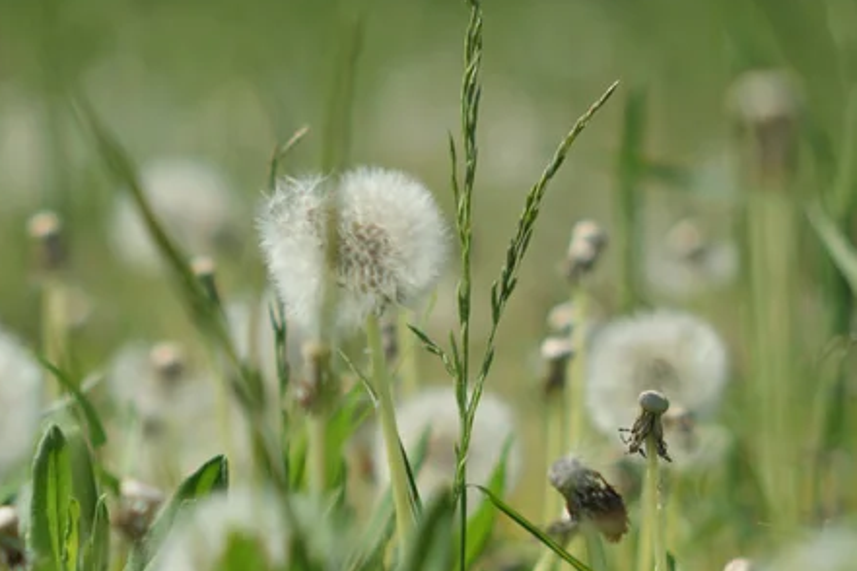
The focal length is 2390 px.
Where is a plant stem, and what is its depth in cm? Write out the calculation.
Pixel: (389, 432)
Edge pixels: (372, 315), (407, 535)
Apparent span = sqrt((407 - 372)**2 + (535 - 315)**2) = 223 px
True span ~ 4.9 cm
Depth = focal length * true span / apparent span = 2390 * 4.9 / 223 = 52.5 cm
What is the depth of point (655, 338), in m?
0.66
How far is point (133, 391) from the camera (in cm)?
79.8
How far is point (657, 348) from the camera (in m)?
0.66
